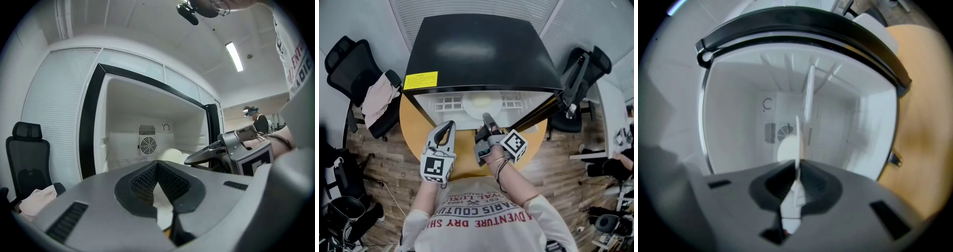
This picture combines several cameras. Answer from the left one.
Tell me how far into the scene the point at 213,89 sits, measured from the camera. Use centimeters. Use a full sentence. In camera coordinates, the point at 213,89 has a depth of 224.4 cm.
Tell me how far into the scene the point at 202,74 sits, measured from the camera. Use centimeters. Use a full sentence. In camera coordinates, the point at 202,74 has a depth of 196.8 cm.
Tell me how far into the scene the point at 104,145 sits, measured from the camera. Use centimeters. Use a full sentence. In camera coordinates, the point at 104,145 has a depth of 12.0 cm.
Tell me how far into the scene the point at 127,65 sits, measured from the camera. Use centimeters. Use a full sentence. In camera coordinates, the point at 127,65 has a depth of 83.2 cm.
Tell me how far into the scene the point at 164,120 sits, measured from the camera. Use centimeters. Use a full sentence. In camera coordinates, the point at 164,120 has a depth of 40.8 cm.
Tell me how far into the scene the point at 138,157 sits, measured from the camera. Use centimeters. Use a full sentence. In camera coordinates, the point at 138,157 has a depth of 30.2 cm.
